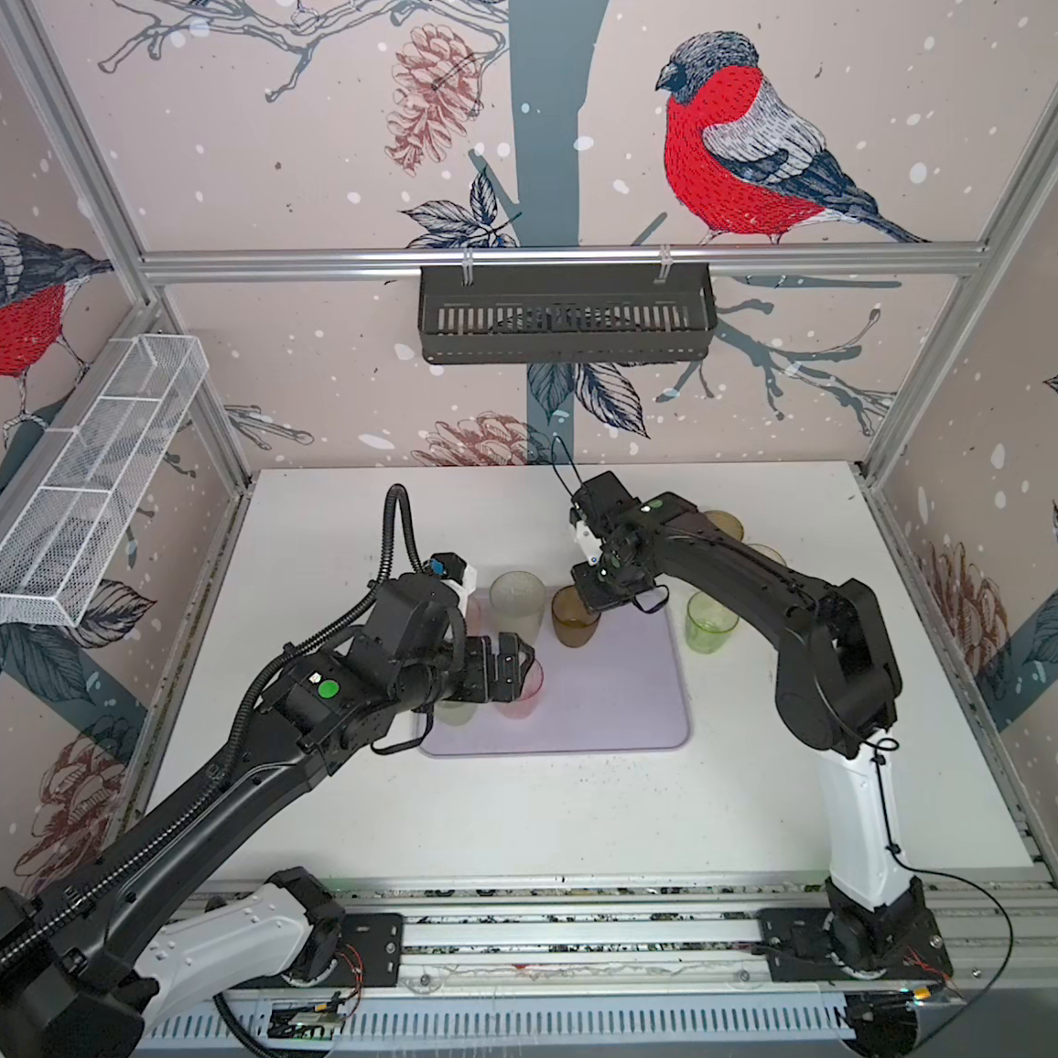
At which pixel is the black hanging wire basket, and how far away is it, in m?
(465, 318), 0.947 m
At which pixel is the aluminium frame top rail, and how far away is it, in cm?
(152, 255), 93.7 cm
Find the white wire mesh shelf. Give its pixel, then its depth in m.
(45, 567), 0.710 m
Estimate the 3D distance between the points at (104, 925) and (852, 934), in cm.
64.5
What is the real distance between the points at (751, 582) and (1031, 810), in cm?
63.7
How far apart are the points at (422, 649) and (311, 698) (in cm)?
9.8
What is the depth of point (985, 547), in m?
0.969
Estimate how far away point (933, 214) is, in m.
0.904
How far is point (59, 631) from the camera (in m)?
0.809
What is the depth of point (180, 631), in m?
1.076
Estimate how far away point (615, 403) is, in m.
1.170
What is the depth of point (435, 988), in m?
0.725
